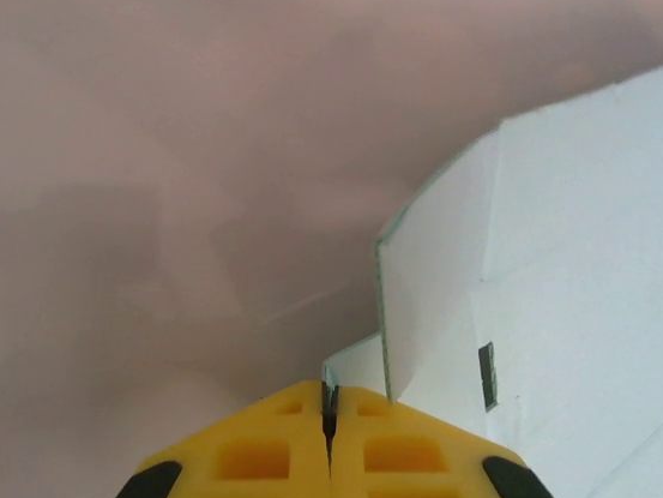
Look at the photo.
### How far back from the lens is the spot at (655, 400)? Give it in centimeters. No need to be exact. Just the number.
19

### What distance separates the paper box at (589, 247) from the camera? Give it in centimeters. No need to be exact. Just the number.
16

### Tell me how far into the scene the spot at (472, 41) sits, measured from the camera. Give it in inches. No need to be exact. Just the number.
5

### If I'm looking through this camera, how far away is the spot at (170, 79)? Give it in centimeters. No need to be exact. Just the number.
10

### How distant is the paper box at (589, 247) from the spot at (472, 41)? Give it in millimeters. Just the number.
80

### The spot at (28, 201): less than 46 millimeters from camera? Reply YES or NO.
NO

